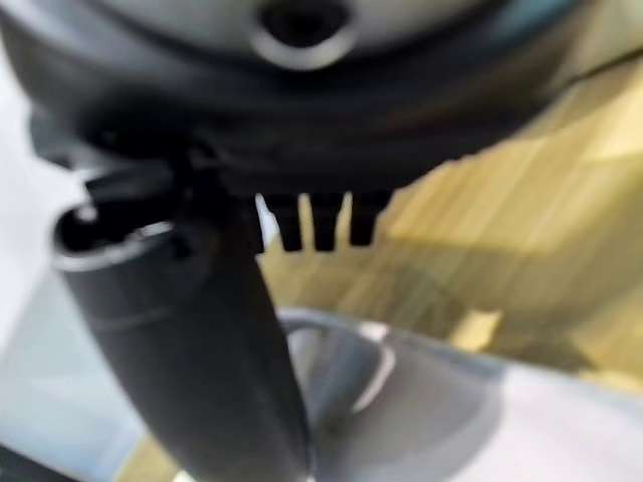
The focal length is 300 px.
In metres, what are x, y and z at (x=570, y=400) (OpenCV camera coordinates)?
(0.063, 0.038, 0.076)

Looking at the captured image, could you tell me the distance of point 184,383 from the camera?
0.07 metres

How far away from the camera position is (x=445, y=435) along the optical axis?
0.343 feet

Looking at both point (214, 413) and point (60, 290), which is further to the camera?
point (60, 290)

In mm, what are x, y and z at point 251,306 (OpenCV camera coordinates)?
(-16, 13, 71)

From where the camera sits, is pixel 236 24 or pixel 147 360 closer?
pixel 236 24

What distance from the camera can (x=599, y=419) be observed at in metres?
0.07

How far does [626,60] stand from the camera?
111 mm

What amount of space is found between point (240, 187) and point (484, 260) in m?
0.11

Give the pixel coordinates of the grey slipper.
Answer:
(339,372)

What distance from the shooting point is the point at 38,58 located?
43 mm

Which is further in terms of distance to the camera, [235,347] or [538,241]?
[538,241]

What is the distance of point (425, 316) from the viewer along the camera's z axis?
149 millimetres

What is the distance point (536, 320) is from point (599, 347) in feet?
0.07

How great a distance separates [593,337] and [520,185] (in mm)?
77

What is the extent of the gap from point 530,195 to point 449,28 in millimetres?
108

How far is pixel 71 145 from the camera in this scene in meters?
0.05

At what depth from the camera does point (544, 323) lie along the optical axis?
9.3 centimetres
